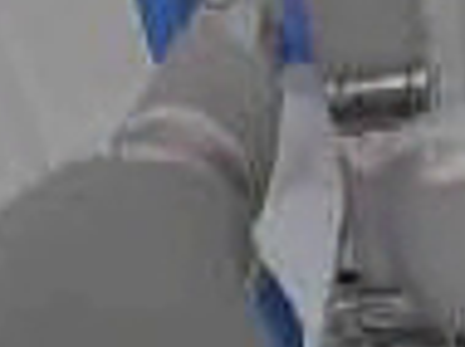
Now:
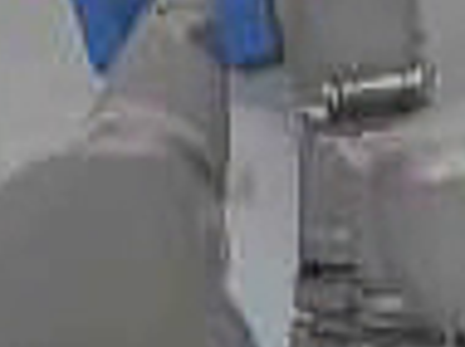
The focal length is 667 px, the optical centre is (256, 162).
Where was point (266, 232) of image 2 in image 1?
[312, 224]
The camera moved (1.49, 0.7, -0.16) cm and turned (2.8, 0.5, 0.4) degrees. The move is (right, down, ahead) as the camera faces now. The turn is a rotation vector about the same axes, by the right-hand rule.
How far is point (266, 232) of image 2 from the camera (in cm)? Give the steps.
Same point in image 1: (312, 224)
Lens distortion: too large to triangulate
Estimated depth ≈ 19.9 cm
